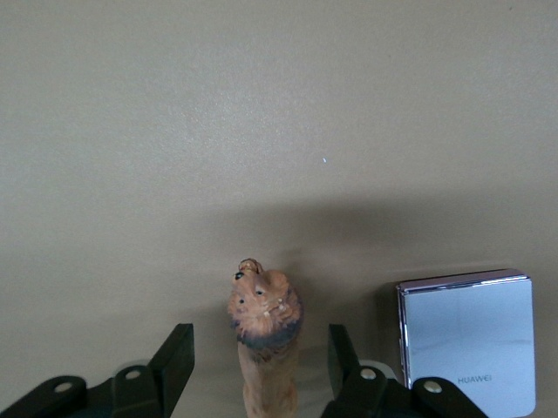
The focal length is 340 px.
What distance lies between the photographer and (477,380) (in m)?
0.196

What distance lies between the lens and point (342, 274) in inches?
8.06

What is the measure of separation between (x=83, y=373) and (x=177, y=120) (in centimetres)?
17.3

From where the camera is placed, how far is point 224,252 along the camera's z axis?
0.672ft

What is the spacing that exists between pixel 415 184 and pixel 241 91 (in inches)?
4.52

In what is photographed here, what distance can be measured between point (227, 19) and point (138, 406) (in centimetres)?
19.0

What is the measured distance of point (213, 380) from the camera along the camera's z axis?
0.704 ft

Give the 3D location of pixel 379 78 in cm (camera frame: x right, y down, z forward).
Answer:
(5.6, -7.6, 19.1)

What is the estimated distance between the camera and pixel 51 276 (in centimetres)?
21.0

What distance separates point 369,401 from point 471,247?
0.142 metres

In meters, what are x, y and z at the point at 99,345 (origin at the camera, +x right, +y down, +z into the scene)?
(-0.116, 0.085, 0.214)

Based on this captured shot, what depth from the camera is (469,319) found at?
0.192 meters

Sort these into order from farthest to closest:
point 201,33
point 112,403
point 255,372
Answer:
point 201,33 > point 255,372 > point 112,403

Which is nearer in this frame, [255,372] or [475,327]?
[255,372]

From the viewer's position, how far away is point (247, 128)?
0.196m

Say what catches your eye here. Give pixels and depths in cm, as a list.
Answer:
- lion statue [264, 335]: 13.1 cm

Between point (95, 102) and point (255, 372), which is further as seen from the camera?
point (95, 102)

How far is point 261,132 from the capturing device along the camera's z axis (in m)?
0.196
